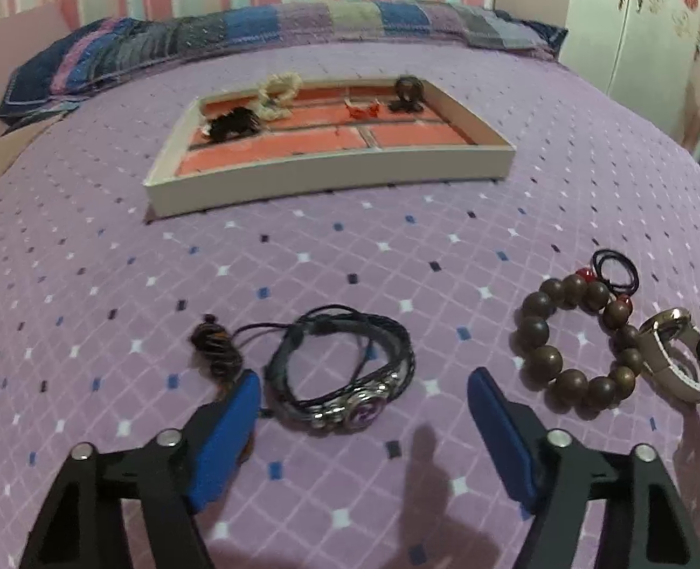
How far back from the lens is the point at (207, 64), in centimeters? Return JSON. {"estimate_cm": 70.1}
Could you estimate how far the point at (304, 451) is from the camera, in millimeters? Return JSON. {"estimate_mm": 135}
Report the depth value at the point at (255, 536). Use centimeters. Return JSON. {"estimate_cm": 10.6}
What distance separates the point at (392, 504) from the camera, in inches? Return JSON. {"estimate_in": 4.7}
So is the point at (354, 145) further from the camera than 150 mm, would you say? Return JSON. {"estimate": true}
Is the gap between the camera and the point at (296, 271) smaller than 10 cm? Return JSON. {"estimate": false}
